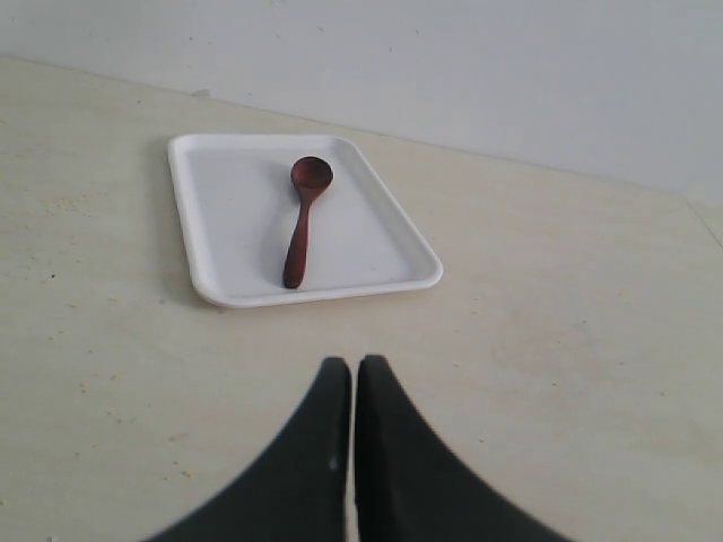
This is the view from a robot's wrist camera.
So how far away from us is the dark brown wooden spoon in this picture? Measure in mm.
519
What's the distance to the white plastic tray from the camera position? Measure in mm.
496
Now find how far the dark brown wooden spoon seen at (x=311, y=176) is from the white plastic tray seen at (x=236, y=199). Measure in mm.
72
